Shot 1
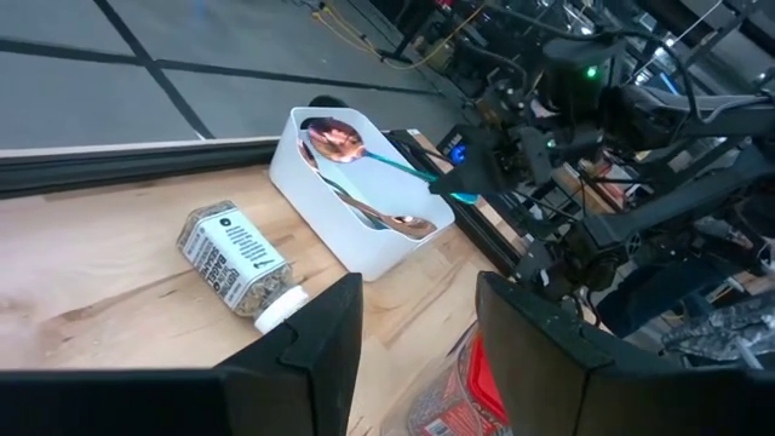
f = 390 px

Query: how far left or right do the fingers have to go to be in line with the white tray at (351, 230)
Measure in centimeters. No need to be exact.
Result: left: 5
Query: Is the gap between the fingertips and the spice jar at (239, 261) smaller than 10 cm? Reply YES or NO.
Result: NO
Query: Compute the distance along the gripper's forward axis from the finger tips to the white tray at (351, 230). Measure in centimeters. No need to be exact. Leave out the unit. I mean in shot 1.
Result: 28
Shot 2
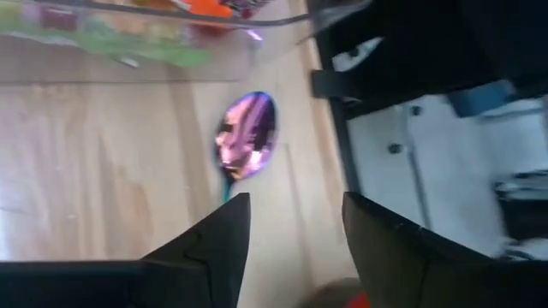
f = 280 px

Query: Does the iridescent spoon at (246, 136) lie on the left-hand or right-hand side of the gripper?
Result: left
